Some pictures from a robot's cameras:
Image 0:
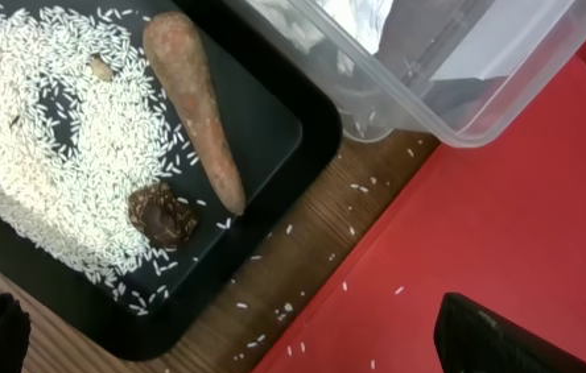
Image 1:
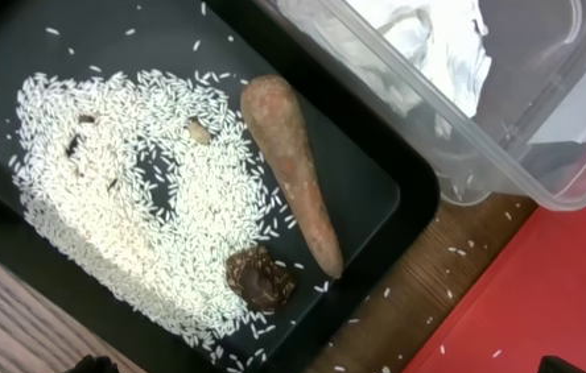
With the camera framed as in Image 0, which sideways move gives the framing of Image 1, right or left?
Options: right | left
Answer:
left
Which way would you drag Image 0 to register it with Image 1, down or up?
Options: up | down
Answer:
down
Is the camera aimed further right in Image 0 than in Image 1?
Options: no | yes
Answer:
yes
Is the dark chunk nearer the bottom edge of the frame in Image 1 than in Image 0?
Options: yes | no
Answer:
yes
